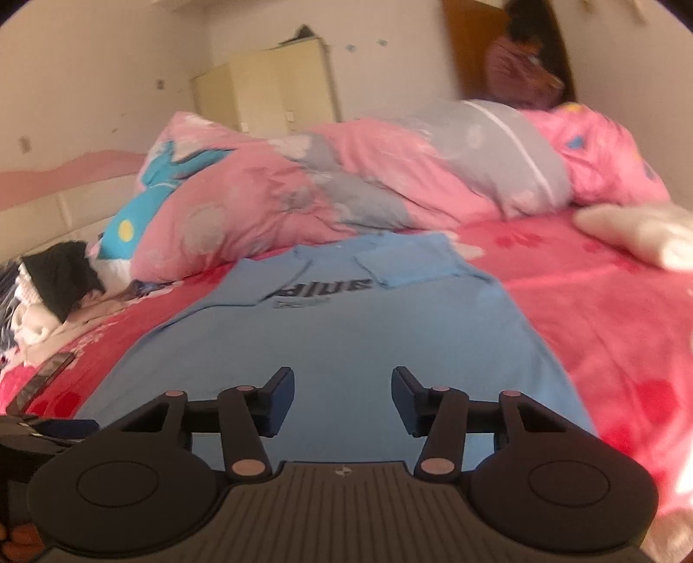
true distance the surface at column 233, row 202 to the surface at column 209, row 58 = 2617 mm
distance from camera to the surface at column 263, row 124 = 2002 mm
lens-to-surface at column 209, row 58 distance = 2097 mm
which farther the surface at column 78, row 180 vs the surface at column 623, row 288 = The surface at column 78, row 180
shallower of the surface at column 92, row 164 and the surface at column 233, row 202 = The surface at column 233, row 202
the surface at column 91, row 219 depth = 1062 mm
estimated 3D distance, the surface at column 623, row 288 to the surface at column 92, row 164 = 1822 mm
